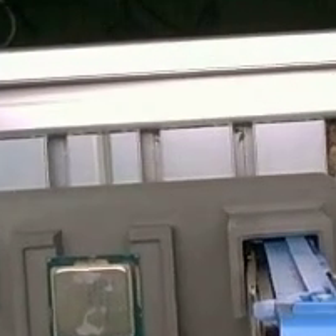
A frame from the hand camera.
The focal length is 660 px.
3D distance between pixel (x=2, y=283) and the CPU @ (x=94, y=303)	4.1 cm
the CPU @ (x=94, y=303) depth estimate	27.5 cm
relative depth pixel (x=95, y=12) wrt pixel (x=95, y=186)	83.8 cm
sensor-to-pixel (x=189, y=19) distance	110.0 cm
